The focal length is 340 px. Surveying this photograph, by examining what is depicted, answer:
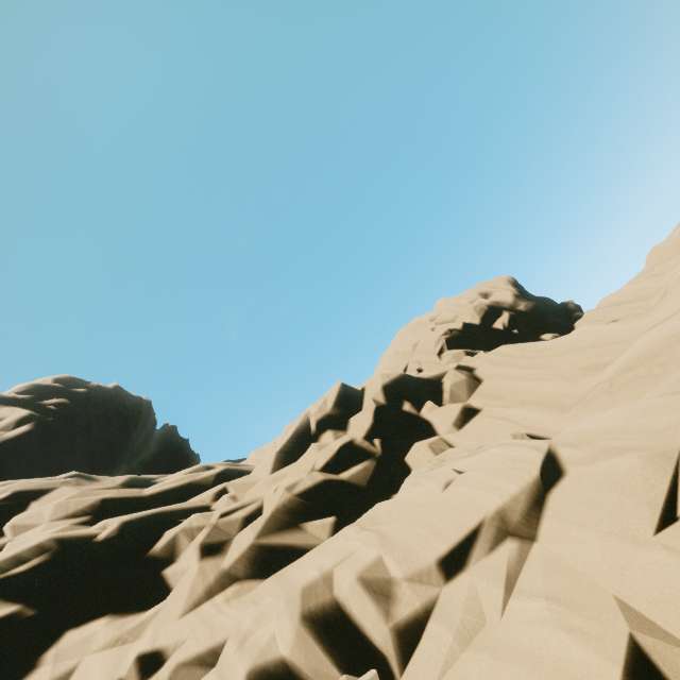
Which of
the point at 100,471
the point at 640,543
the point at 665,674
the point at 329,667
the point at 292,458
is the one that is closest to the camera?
the point at 665,674

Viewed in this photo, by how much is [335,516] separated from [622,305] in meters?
18.3

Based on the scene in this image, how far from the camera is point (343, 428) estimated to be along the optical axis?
13.0 m

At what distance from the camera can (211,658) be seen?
676 cm

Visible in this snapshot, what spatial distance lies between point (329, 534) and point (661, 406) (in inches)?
316

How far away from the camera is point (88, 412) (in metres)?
38.5

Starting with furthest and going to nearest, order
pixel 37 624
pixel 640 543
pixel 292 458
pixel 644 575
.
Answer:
pixel 292 458
pixel 37 624
pixel 640 543
pixel 644 575

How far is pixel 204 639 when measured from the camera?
7.03 m

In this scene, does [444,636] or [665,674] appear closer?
[665,674]

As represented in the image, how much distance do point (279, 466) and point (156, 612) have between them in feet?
17.9

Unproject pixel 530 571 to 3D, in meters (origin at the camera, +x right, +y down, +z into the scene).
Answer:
(2.83, 3.43, 5.05)

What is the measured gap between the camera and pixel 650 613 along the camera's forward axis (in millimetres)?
3818

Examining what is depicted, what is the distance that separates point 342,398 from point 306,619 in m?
8.44

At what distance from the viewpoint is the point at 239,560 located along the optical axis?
9117 mm

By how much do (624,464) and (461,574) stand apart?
3.05 metres

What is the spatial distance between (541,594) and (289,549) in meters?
6.62

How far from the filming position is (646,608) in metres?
3.87

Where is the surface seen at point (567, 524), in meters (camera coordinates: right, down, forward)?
(3.60, 2.91, 5.37)

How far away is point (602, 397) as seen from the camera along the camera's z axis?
29.2 ft

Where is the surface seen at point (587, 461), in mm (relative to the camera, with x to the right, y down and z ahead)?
(4291, 2113, 5906)

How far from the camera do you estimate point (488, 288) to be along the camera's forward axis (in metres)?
25.0

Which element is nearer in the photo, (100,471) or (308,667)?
(308,667)

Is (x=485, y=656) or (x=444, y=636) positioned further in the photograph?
(x=444, y=636)
